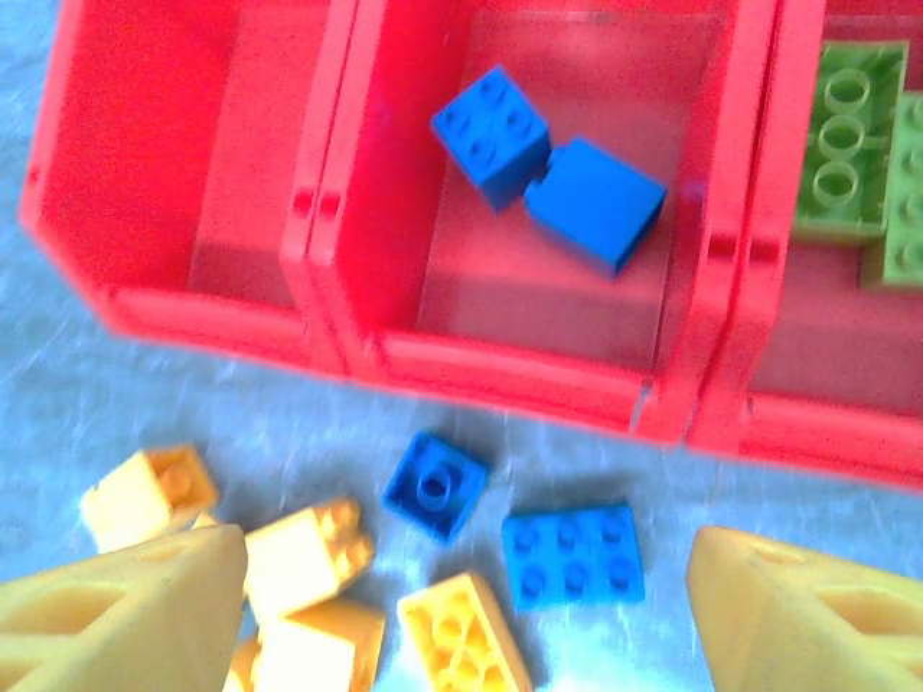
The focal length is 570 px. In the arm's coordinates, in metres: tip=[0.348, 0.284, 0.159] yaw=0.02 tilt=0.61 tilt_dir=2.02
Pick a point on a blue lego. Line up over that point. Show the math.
Blue lego: at (437, 483)
Going straight down, the gripper lands at: (565, 461)
Error right in the image ≈ -0.048 m
Error up in the image ≈ -0.008 m
Image right, in the arm's axes = (cos(yaw), sin(yaw)) = (cos(0.02), sin(0.02)) = (1.000, 0.020)
Image up, in the arm's axes = (-sin(yaw), cos(yaw)) = (-0.020, 1.000)
Move = error right * image right + error up * image up = -0.048 * (1.000, 0.020) + (-0.008) * (-0.020, 1.000) = (-0.048, -0.009) m
Goal = tip + move = (0.348, 0.284) + (-0.048, -0.009) = (0.300, 0.275) m
Distance to move = sqrt((-0.048)^2 + (-0.009)^2) = 0.049 m
Lined up before the move (within 0.02 m)? 0.049 >= 0.02, so no
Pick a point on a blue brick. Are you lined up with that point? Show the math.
Blue brick: at (492, 130)
Going straight down, the gripper lands at: (565, 461)
Error right in the image ≈ -0.019 m
Error up in the image ≈ 0.119 m
Image right, in the arm's axes = (cos(yaw), sin(yaw)) = (cos(0.02), sin(0.02)) = (1.000, 0.020)
Image up, in the arm's axes = (-sin(yaw), cos(yaw)) = (-0.020, 1.000)
Move = error right * image right + error up * image up = -0.019 * (1.000, 0.020) + 0.119 * (-0.020, 1.000) = (-0.021, 0.119) m
Goal = tip + move = (0.348, 0.284) + (-0.021, 0.119) = (0.327, 0.403) m
Distance to move = sqrt((-0.021)^2 + 0.119^2) = 0.121 m
Lined up (within 0.02 m)? 0.121 >= 0.02, so no
